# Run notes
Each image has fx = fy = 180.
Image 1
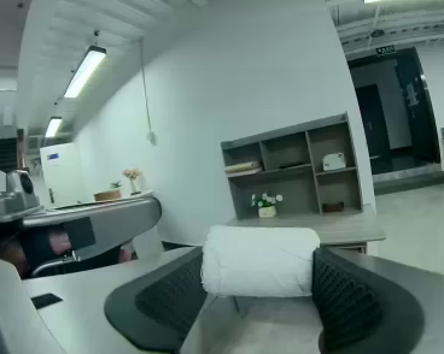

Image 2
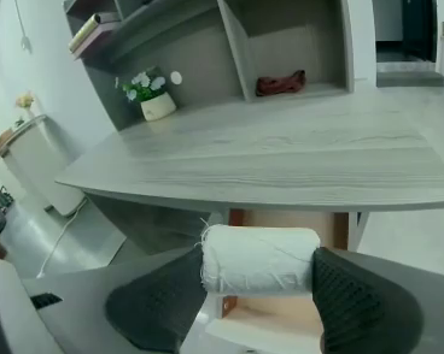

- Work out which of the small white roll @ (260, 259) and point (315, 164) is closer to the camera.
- the small white roll @ (260, 259)
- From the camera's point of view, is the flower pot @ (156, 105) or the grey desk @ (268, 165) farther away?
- the flower pot
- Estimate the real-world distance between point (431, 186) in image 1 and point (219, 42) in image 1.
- 12.0 feet
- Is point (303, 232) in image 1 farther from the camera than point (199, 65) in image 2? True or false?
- false
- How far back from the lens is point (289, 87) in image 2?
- 1.3 feet
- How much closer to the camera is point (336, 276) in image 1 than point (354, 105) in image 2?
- 0.6 feet
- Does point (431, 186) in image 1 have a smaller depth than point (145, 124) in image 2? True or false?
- false
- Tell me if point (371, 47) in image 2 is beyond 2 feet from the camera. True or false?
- false
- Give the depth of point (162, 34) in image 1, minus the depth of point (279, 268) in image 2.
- 5.1 feet
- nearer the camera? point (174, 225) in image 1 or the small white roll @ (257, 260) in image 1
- the small white roll @ (257, 260) in image 1
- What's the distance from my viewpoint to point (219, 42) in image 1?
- 4.2 feet
